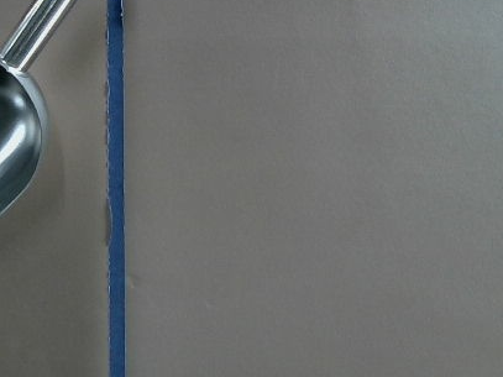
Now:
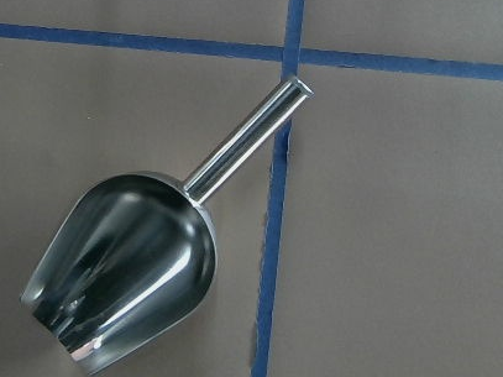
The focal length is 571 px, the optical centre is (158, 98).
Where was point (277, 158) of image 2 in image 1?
[111, 23]
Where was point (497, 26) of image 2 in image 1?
out of view
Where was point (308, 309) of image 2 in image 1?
[160, 176]
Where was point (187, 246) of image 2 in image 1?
[17, 122]
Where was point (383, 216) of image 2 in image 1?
[226, 69]
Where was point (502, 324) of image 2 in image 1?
[353, 162]
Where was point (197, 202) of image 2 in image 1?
[16, 68]
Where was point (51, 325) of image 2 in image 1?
out of view
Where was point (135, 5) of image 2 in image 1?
out of view
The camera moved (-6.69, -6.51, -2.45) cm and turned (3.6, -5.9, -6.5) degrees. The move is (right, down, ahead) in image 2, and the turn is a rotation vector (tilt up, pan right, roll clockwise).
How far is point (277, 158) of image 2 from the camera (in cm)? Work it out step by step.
Match in image 1: (111, 23)
Lens distortion: small
Corrected for the turn = (111, 23) rotated by (-3.6, 5.9, 6.5) degrees = (177, 58)
Parallax in x = 177 − 277 = -100 px
Pixels from centre = 177 − 158 = 19 px
Depth = (focal length × move right − pixels from centre × move ahead) ÷ parallax = (571 × (-6.69) − 19 × (-2.45)) ÷ (-100) = (-3819.99 − (-46.55)) ÷ (-100) = -3773.44 ÷ (-100) = 37.7 cm
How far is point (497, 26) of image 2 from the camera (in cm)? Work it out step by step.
Match in image 1: out of view, so can't triangulate
Estimated depth ≈ 36.3 cm
